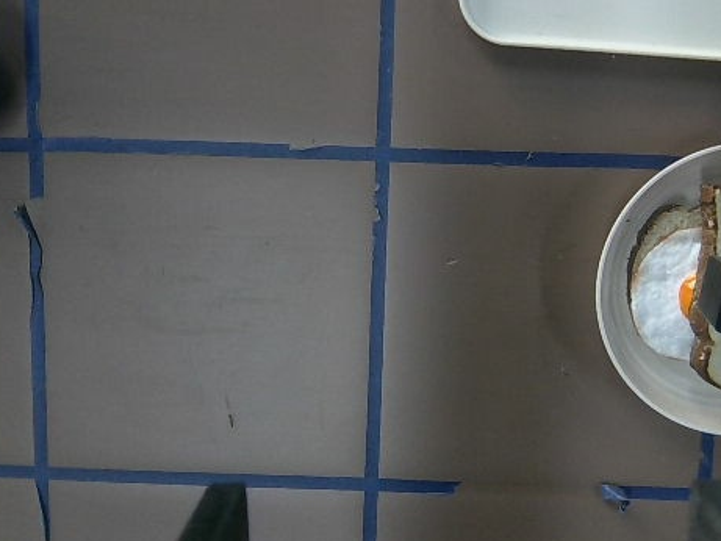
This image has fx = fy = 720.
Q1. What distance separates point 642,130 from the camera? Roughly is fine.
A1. 19 in

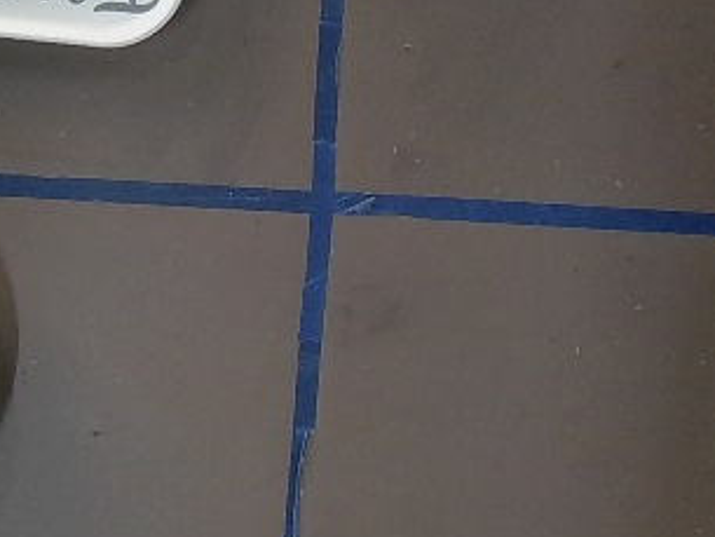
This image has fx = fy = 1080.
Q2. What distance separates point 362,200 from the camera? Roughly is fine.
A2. 19 in

